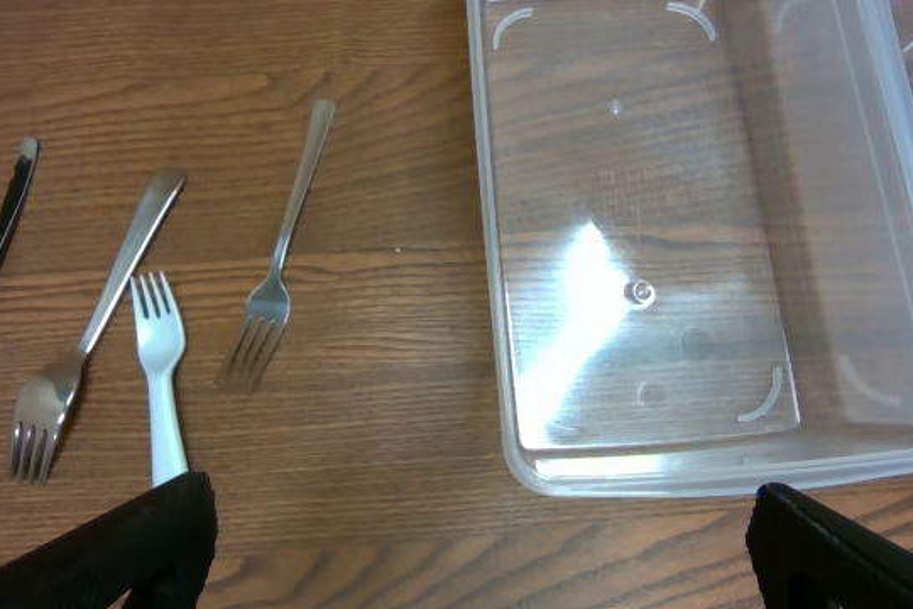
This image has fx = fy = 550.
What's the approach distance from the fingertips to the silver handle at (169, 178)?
Approx. 25.2 cm.

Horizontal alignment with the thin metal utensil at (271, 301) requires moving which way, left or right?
The thin metal utensil at (271, 301)? left.

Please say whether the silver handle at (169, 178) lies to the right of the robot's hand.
No

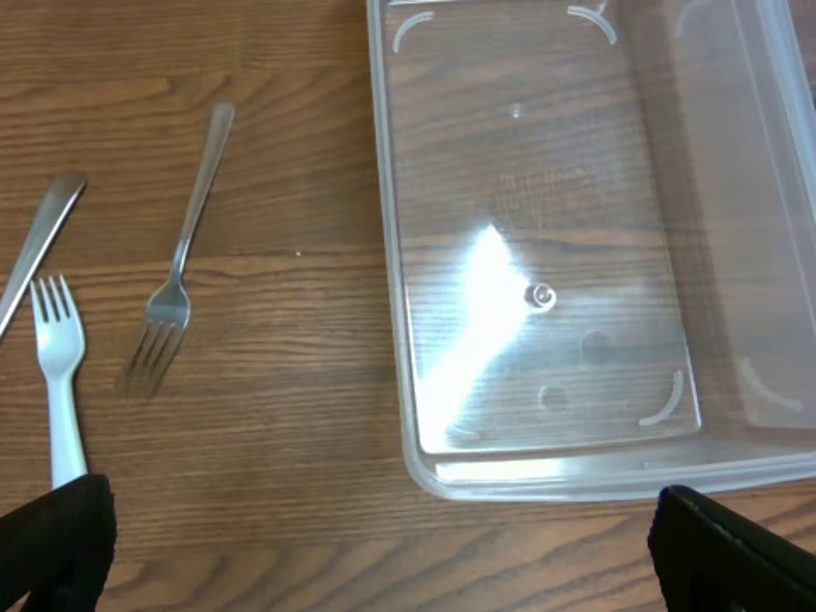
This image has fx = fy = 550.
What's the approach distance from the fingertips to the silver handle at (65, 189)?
Approx. 25.0 cm.

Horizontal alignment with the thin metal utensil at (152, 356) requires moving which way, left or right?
The thin metal utensil at (152, 356)? left.

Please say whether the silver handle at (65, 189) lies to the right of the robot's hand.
No

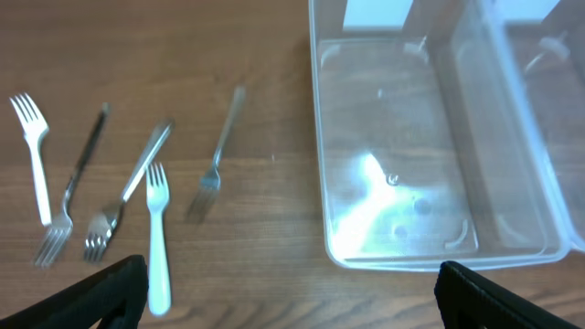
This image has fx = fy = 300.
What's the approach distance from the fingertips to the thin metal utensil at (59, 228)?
Approx. 19.1 cm.

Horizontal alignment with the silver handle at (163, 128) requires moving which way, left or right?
The silver handle at (163, 128)? left.

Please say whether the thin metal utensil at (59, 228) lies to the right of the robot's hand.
No

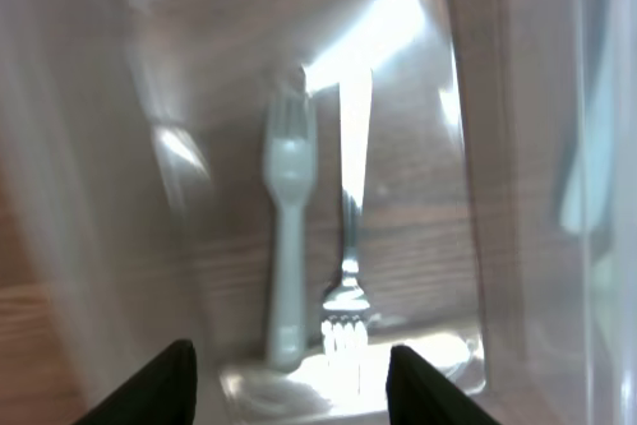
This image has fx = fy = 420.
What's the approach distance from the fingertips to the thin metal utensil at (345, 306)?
Approx. 12.7 cm.

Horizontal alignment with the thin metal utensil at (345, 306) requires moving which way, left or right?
The thin metal utensil at (345, 306)? right.

